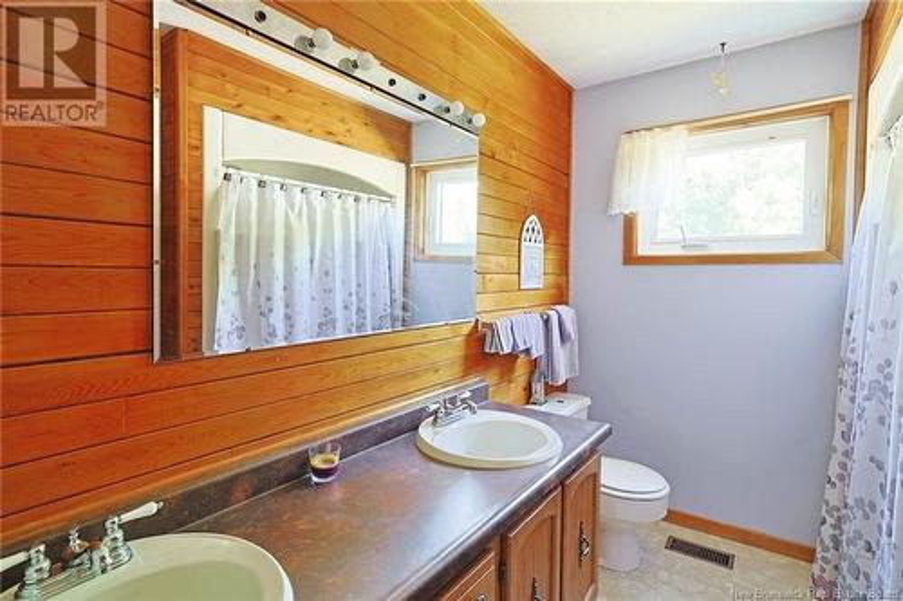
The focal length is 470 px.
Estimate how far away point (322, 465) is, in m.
1.222
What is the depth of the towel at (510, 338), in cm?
208.8
